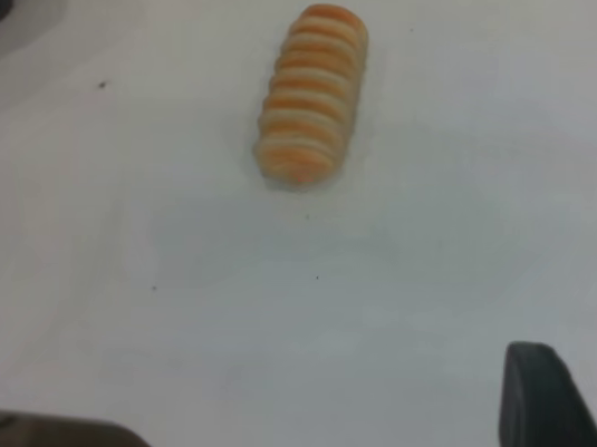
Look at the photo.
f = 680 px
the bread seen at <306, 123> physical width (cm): 6.0
